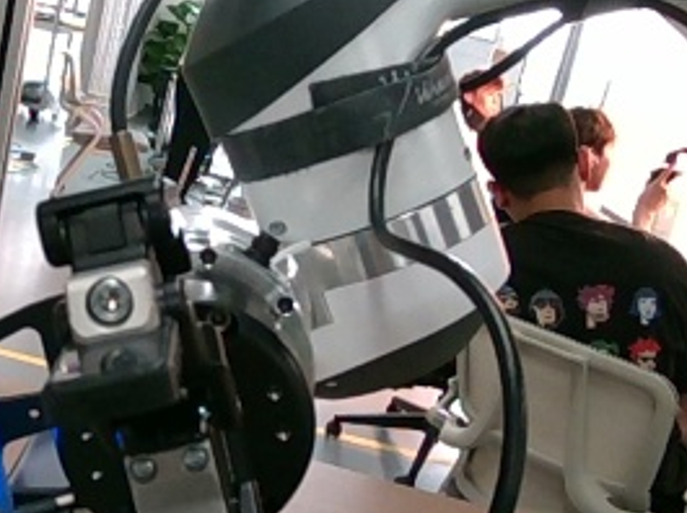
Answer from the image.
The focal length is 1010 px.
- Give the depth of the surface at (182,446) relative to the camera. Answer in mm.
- Around 308mm.
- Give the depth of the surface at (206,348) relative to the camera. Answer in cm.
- Around 31cm.
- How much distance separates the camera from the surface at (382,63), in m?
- Around 0.41m.
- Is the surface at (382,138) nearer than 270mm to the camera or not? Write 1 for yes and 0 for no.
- 0
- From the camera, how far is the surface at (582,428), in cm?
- Around 204cm.
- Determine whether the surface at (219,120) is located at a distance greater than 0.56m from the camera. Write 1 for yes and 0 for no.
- 0
